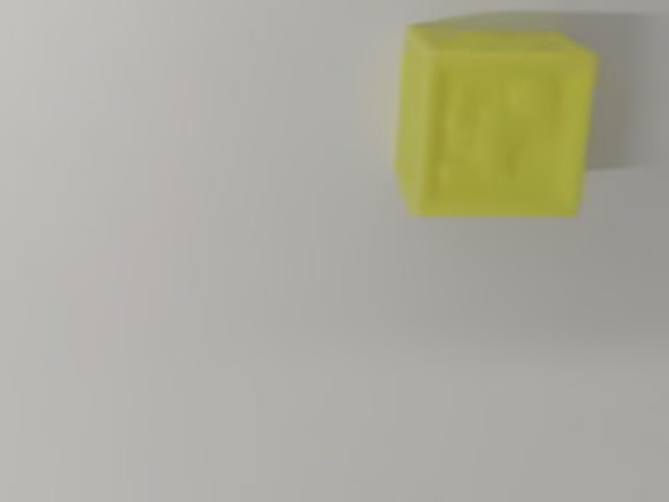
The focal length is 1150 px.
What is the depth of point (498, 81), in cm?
36.7
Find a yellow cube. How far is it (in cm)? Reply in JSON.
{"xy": [494, 99], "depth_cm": 36.9}
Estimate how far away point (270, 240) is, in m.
0.432
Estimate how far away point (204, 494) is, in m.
0.462
